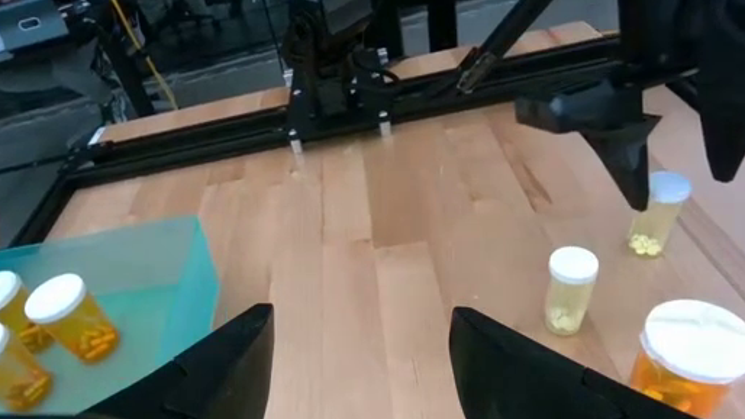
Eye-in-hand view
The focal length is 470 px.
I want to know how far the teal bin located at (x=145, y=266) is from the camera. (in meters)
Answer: That's 0.431 meters.
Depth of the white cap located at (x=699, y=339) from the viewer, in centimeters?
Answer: That's 22.6 centimeters.
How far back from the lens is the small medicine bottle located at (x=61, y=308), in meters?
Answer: Maybe 0.352 meters.
